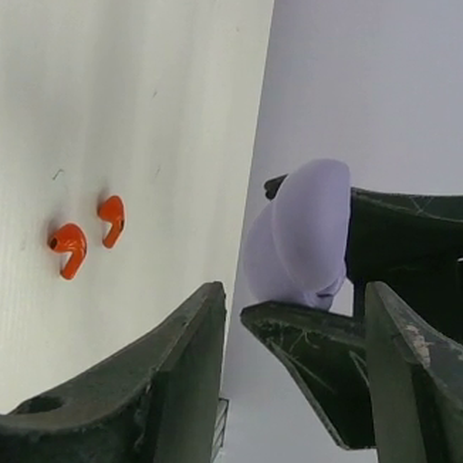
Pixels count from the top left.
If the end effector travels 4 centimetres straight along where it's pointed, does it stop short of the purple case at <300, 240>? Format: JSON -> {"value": false}
